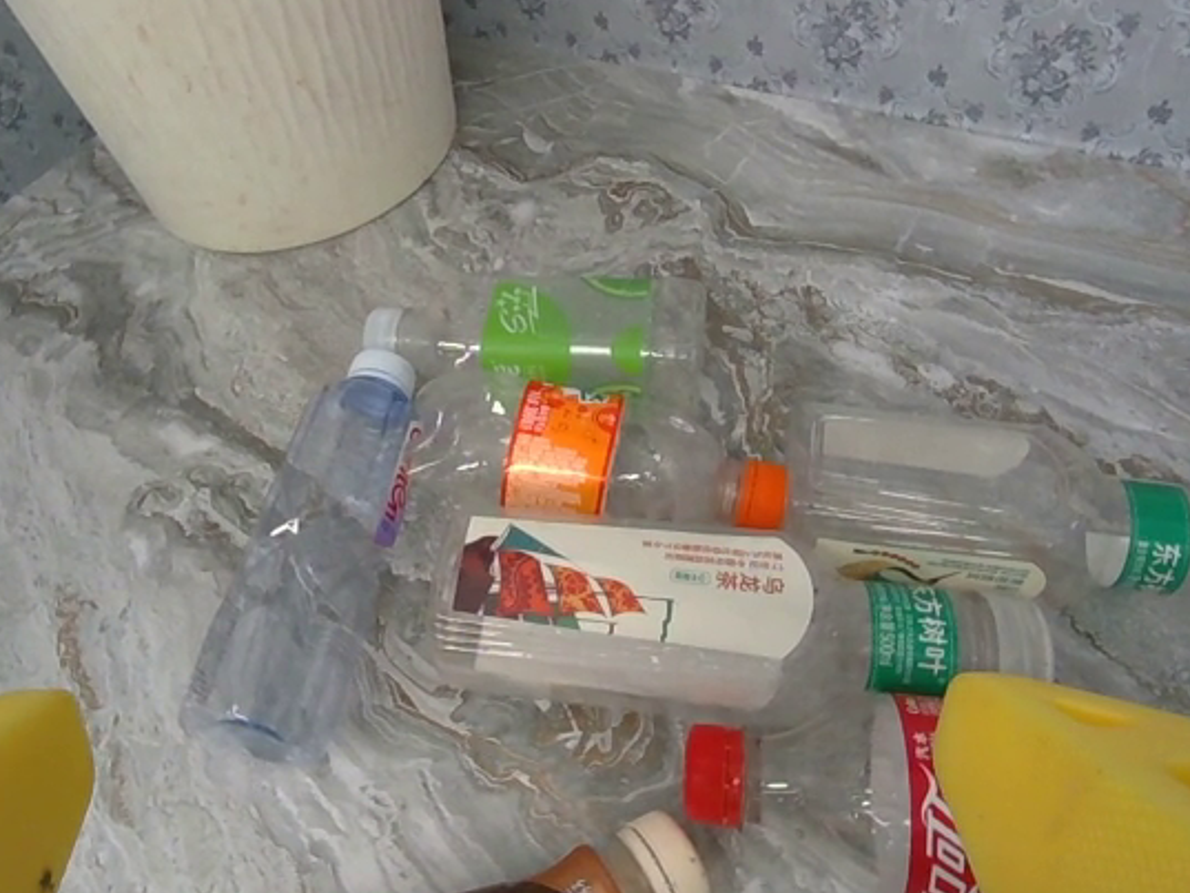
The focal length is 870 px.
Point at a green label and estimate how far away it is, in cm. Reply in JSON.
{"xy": [911, 617], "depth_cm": 28.4}
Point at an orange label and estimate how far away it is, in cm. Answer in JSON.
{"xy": [568, 433], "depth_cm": 34.9}
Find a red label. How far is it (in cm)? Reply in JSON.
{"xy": [940, 883], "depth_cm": 23.8}
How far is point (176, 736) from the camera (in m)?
0.348
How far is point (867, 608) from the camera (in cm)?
28.6
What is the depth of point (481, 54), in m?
0.652
